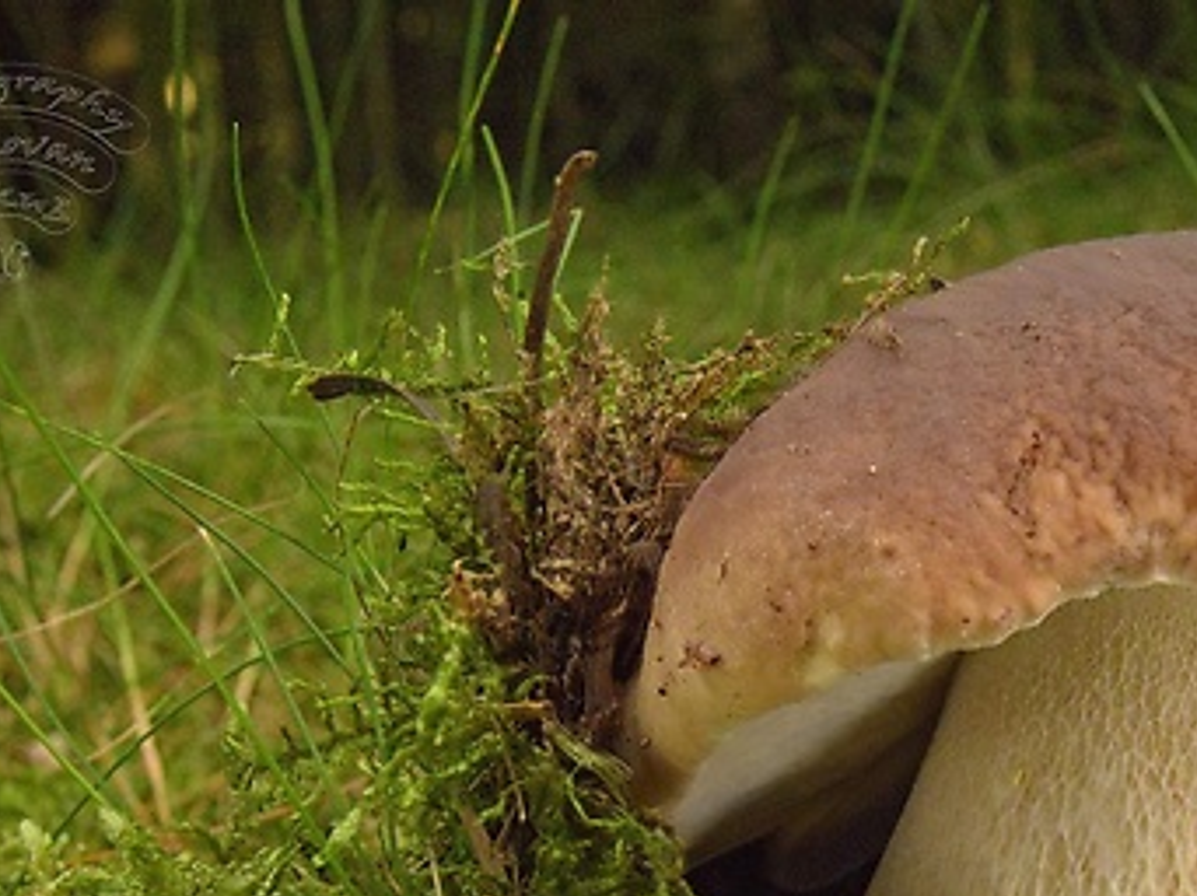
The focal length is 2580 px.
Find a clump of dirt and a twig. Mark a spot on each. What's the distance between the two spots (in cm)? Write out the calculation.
Clump of dirt: at (600, 477), depth ≈ 28.8 cm
Twig: at (551, 264), depth ≈ 28.3 cm
Offset across the image ≈ 2.3 cm
Depth offset = 28.8 - 28.3 = 0.5 cm
Total distance = √(offset across the image² + depth offset²) = √(2.3² + 0.5²) = 2.4 cm
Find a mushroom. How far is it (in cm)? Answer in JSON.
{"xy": [1177, 750], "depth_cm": 28.1}
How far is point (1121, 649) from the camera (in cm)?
28.3
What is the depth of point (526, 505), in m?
0.296
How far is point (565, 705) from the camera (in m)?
0.288
